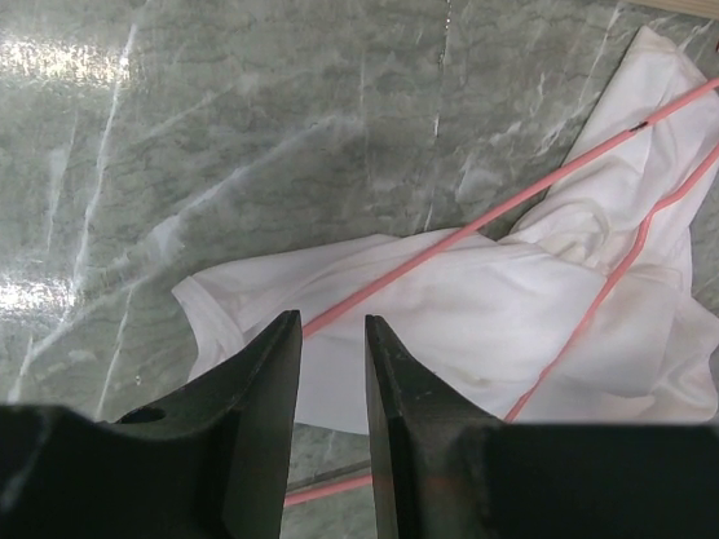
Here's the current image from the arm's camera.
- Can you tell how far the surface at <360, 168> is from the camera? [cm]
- The surface at <360, 168> sits about 21.3 centimeters away.
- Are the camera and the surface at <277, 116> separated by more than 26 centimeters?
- No
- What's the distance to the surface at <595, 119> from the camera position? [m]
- Depth: 0.246 meters.
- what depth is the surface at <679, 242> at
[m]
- Depth: 0.286 meters.
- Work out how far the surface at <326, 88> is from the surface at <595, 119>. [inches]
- My estimate is 5.4 inches.
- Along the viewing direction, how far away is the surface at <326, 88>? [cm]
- The depth is 19.9 centimeters.
